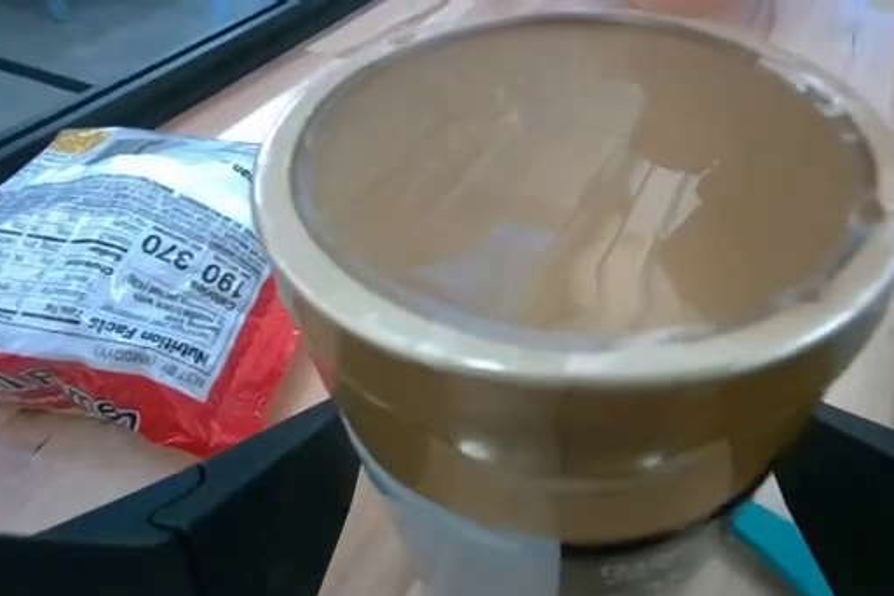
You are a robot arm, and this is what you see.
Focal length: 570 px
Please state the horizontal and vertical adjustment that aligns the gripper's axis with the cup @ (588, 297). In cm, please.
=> To aim the arm at the cup @ (588, 297), jog it 0.2 centimetres right and 2.4 centimetres up.
